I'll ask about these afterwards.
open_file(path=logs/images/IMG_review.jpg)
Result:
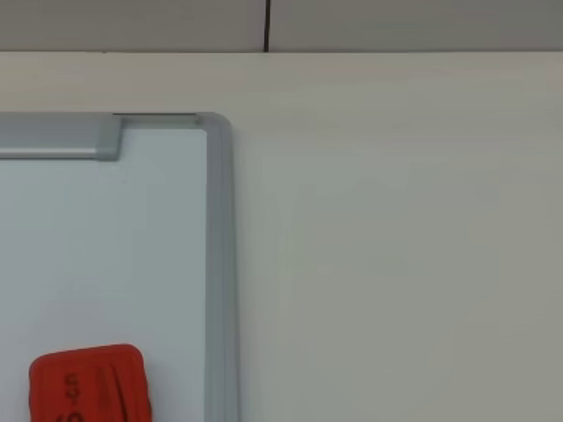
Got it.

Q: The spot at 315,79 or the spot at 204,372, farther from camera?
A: the spot at 315,79
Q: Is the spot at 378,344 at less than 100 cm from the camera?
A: yes
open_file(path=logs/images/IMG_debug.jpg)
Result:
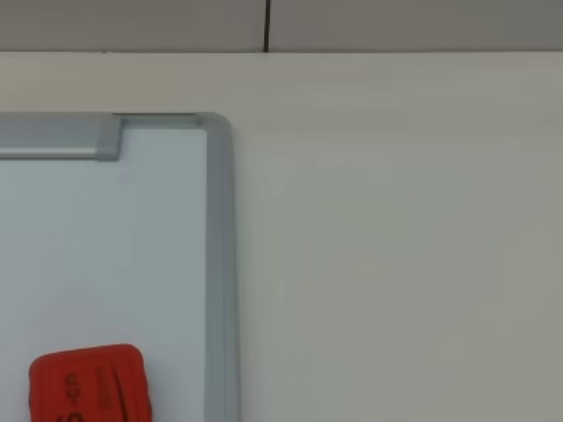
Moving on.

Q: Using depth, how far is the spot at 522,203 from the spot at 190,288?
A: 21.4 cm
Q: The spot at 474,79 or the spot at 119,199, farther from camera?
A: the spot at 474,79
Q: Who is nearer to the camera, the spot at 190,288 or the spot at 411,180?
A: the spot at 190,288
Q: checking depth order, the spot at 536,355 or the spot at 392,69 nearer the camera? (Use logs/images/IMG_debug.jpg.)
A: the spot at 536,355
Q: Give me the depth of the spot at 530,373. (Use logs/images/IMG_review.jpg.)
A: 45.6 cm
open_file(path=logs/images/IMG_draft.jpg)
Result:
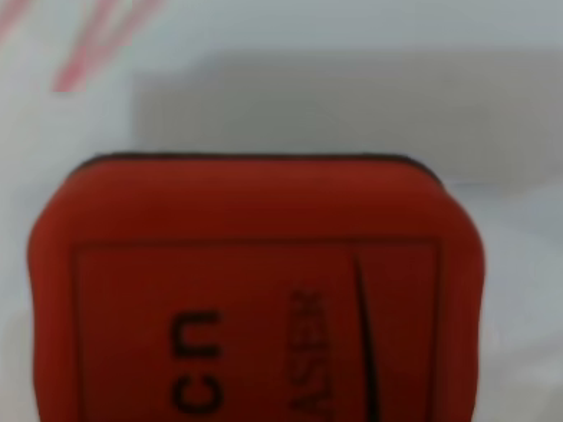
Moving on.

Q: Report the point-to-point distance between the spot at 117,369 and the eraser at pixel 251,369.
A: 1.7 cm
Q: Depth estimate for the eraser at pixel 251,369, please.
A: 10.9 cm
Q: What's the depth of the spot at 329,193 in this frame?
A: 11.0 cm
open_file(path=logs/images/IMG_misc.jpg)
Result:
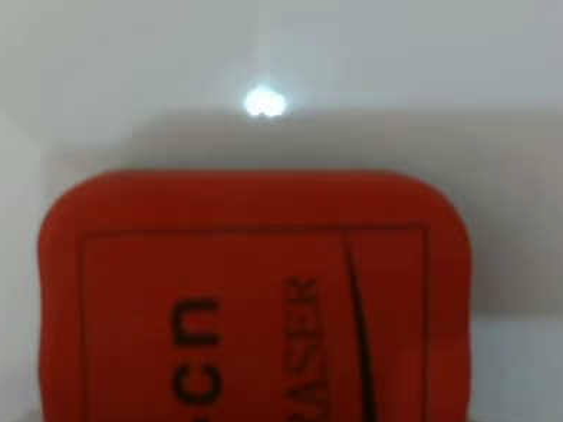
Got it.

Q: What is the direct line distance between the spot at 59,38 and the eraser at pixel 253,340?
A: 5.7 cm
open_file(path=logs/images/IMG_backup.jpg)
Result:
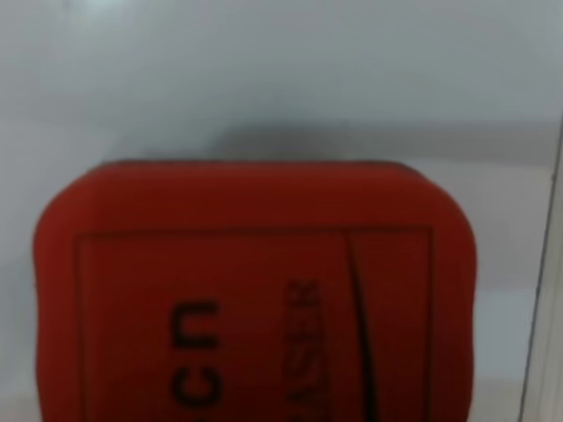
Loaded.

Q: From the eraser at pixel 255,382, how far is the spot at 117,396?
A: 1.7 cm
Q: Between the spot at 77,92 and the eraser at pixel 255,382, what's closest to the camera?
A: the eraser at pixel 255,382
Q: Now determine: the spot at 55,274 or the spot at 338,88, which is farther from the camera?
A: the spot at 338,88
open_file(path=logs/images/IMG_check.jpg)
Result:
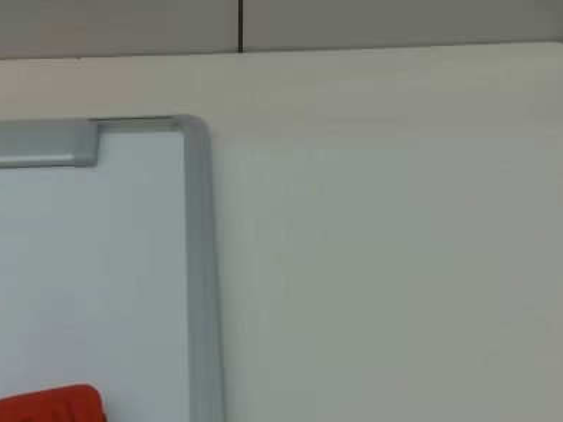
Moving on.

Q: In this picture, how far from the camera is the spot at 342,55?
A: 65.1 cm
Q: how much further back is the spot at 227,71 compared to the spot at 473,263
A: 12.4 cm
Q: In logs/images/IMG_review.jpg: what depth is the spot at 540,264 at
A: 51.2 cm
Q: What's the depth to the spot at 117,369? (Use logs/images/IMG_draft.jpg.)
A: 10.8 cm
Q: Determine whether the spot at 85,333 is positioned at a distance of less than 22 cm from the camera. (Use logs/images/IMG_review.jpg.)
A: no
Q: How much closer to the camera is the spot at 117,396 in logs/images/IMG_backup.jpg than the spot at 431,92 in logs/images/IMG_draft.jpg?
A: 9.3 cm
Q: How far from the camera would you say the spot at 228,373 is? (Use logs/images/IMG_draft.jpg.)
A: 10.9 cm
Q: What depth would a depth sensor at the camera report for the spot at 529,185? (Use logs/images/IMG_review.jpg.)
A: 56.0 cm
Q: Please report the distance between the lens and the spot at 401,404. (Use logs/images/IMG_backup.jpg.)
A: 11.0 cm
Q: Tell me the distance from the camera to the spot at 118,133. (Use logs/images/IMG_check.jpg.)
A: 56.8 cm
